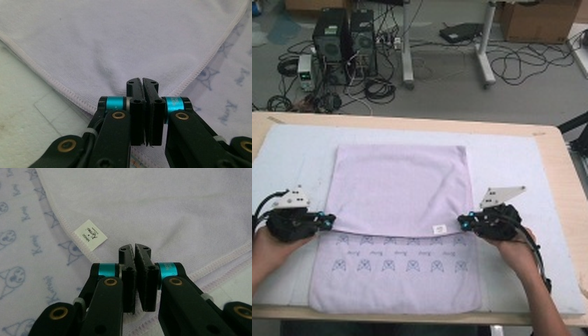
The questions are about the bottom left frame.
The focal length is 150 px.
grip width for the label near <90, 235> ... 2 centimeters
